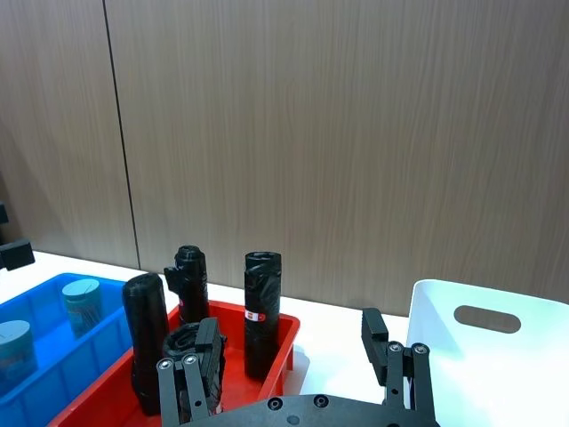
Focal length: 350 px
I want to know how far point (52,374) is from the camera. [mm]
378 mm.
Is point (188,76) more remote from the camera than point (466,390)?
Yes.
Which has the larger distance to the camera, point (504,378) or point (26,227)?
Point (26,227).
